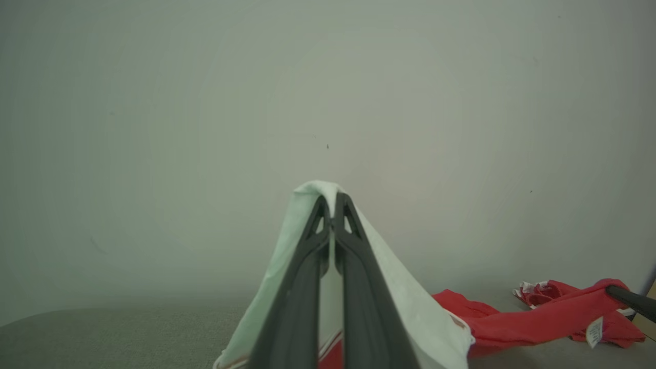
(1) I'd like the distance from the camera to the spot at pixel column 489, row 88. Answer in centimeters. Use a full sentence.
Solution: The range from the camera to the spot at pixel column 489, row 88 is 52.6 cm.
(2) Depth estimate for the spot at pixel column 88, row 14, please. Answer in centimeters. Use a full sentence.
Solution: The scene depth at the spot at pixel column 88, row 14 is 34.3 cm.
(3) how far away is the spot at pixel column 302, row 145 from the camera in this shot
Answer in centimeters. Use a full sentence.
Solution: The z-distance from the camera to the spot at pixel column 302, row 145 is 45.7 cm.
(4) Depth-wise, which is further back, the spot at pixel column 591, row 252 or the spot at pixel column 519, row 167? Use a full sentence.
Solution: Checking the spot at pixel column 591, row 252 against the spot at pixel column 519, row 167, the farther from the camera turns out to be the spot at pixel column 591, row 252.
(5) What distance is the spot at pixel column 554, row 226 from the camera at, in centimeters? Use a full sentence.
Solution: The photo places the spot at pixel column 554, row 226 at a depth of 66.5 cm.
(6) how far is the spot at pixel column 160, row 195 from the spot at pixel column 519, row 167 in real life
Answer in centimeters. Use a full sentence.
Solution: Measured point to point, the spot at pixel column 519, row 167 and the spot at pixel column 160, row 195 are 76.9 cm apart.
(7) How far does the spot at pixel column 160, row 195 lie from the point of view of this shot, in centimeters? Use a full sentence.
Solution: The distance from the camera to the spot at pixel column 160, row 195 comes out to 42.0 cm.
